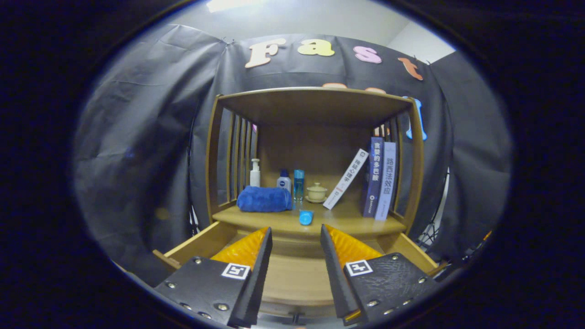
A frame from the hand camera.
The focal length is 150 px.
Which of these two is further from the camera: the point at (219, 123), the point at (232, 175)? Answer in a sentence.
That's the point at (232, 175).

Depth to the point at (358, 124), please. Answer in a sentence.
The camera is 57.4 cm from the point at (358, 124).

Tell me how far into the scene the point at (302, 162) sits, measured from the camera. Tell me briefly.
Roughly 65.9 cm.

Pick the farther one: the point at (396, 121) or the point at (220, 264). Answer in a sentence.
The point at (396, 121) is further.

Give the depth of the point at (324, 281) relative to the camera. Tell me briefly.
25.4 cm.

